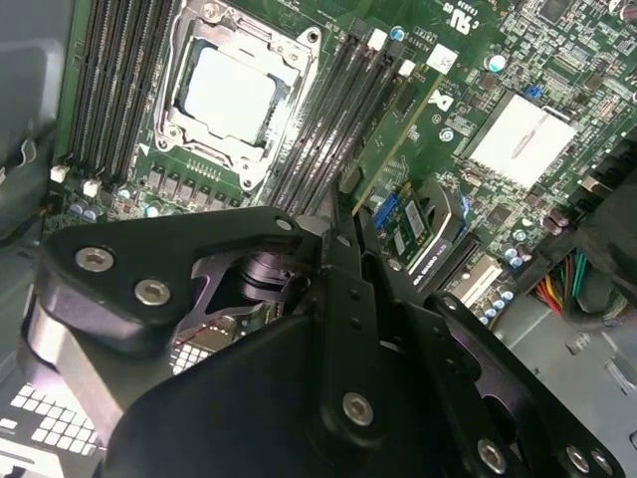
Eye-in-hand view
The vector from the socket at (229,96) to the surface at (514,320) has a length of 0.243 metres.
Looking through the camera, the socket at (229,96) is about 0.218 metres away.
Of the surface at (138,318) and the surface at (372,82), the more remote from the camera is the surface at (372,82).
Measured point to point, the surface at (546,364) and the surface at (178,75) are 0.278 metres apart.
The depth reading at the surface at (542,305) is 0.263 metres.
